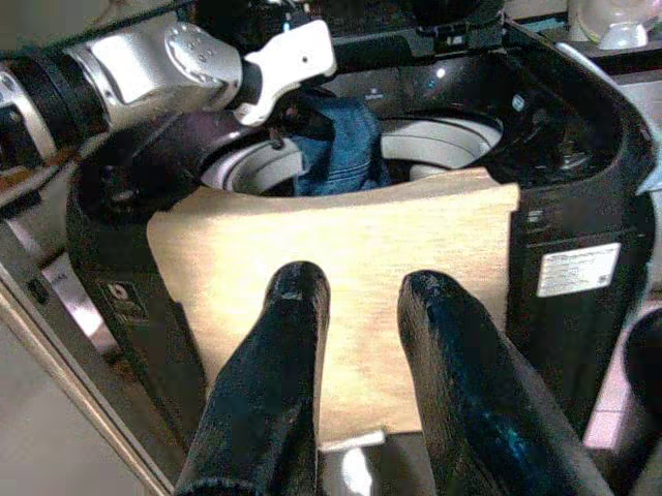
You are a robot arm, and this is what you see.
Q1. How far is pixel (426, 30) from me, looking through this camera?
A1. About 0.622 metres from the camera.

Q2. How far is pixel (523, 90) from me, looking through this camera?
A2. About 0.518 metres from the camera.

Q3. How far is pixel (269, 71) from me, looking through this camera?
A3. About 0.360 metres from the camera.

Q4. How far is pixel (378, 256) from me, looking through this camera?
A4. About 0.373 metres from the camera.

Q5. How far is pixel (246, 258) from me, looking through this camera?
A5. About 0.393 metres from the camera.

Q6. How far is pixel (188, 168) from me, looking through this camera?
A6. About 0.569 metres from the camera.

